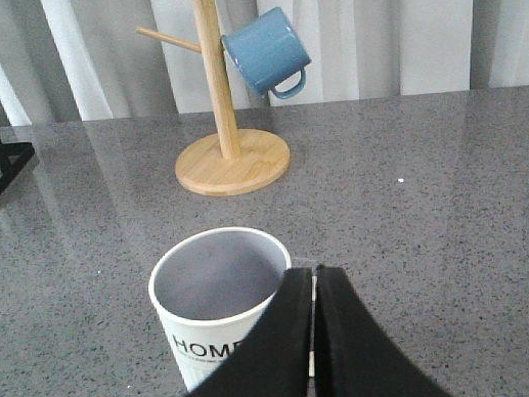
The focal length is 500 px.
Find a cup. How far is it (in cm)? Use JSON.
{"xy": [213, 301], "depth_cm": 35.2}
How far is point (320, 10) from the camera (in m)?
0.640
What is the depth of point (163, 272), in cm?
31.0
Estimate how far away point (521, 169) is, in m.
0.538
